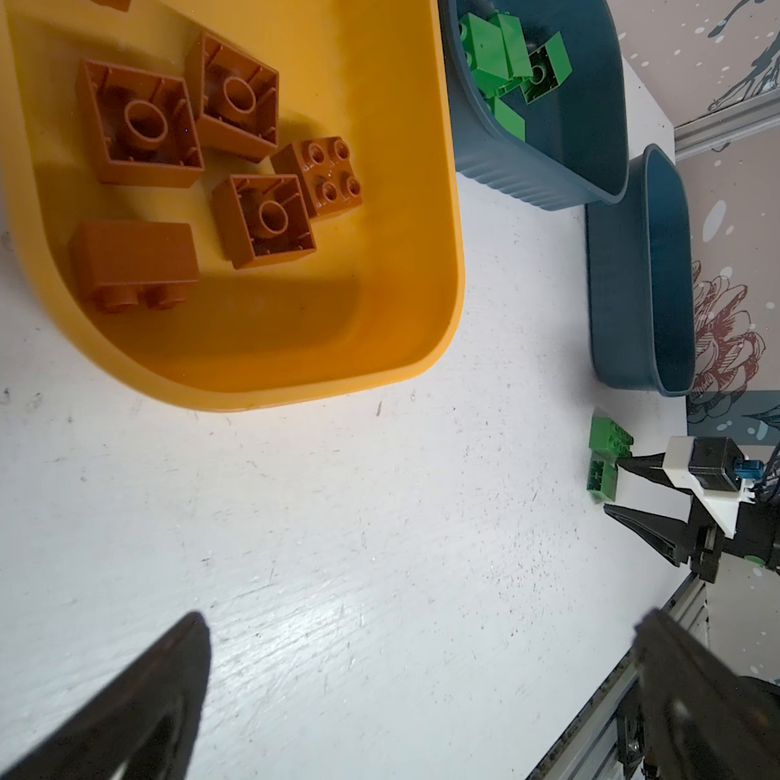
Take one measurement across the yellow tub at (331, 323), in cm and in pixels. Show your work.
Real size ≈ 16.6 cm
Edges: (8, 214), (453, 171)
Size in pixels = √((453 - 8)² + (214 - 171)²) = 447 px
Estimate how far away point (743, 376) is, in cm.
73.0
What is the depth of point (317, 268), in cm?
22.7
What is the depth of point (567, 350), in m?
0.43
